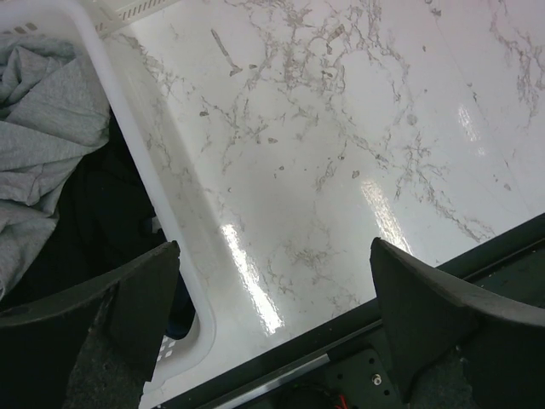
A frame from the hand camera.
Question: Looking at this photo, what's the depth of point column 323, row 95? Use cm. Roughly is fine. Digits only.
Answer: 39

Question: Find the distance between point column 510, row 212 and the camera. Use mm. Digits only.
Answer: 391

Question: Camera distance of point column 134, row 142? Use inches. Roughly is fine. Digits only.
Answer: 11

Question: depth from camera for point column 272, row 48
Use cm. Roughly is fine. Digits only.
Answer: 39

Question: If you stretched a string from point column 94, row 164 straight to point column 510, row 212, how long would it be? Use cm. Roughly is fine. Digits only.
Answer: 46

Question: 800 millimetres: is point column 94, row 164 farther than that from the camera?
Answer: No.

